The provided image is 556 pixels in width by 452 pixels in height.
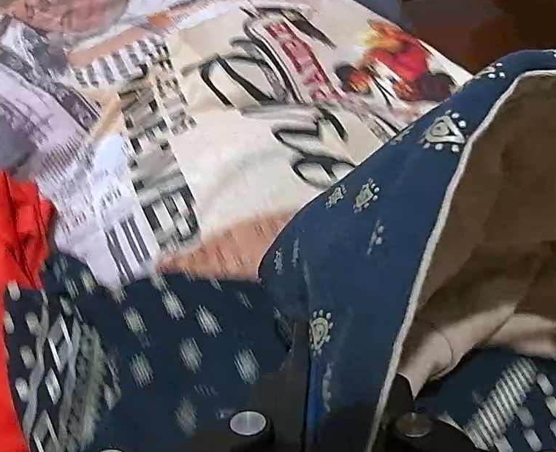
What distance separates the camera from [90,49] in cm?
50.5

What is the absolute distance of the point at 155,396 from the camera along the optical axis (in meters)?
0.231

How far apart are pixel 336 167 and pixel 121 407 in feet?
0.786

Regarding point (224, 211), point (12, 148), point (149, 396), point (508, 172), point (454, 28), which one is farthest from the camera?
point (454, 28)

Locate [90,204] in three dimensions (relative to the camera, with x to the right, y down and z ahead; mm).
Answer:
(-157, -18, 353)

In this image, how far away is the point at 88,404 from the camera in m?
0.226

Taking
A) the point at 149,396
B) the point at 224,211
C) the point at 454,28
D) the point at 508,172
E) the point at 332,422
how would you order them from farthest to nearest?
the point at 454,28, the point at 224,211, the point at 149,396, the point at 508,172, the point at 332,422

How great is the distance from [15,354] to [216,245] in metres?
0.158

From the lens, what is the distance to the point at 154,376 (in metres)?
0.238

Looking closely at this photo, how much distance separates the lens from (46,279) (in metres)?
0.245

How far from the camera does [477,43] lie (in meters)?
1.566

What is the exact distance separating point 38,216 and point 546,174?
34.7 centimetres

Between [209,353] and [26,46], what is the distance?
1.528ft

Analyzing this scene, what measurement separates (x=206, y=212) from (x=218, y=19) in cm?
28.0

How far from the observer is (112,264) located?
0.335 meters

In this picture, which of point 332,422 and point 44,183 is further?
point 44,183

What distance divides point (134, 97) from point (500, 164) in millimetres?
411

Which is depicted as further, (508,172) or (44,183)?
(44,183)

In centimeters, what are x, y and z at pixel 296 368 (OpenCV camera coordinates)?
(0.4, 3.1, 9.4)

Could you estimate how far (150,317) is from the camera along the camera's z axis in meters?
0.254

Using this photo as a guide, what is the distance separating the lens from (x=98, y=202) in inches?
13.88

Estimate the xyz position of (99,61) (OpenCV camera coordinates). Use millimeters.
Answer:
(-224, -200, 497)

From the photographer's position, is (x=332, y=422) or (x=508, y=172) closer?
(x=332, y=422)
